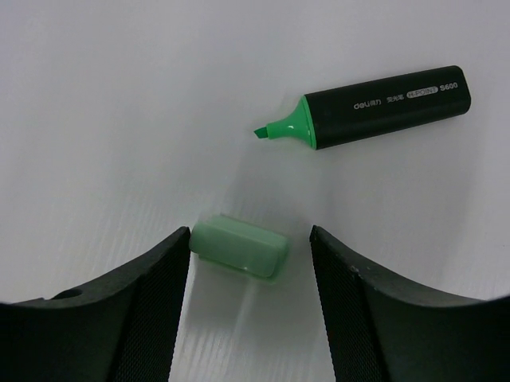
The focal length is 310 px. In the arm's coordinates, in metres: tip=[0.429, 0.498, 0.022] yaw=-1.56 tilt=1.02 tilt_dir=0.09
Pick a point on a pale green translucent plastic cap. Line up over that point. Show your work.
Pale green translucent plastic cap: at (224, 240)
Where the gripper would land: (249, 235)
Gap right in the picture ≈ -0.011 m
Gap up in the picture ≈ -0.003 m
Picture right, in the arm's axes = (cos(yaw), sin(yaw)) = (cos(-1.56), sin(-1.56)) = (0.011, -1.000)
Picture up, in the arm's axes = (-sin(yaw), cos(yaw)) = (1.000, 0.011)
Move = gap right × picture right + gap up × picture up = -0.011 × (0.011, -1.000) + (-0.003) × (1.000, 0.011) = (-0.003, 0.011) m
Target = tip + move = (0.429, 0.498) + (-0.003, 0.011) = (0.426, 0.509) m
Length of the move = √((-0.003)² + 0.011²) = 0.011 m
Lined up before moving (within 0.02 m)? 0.011 < 0.02, so yes
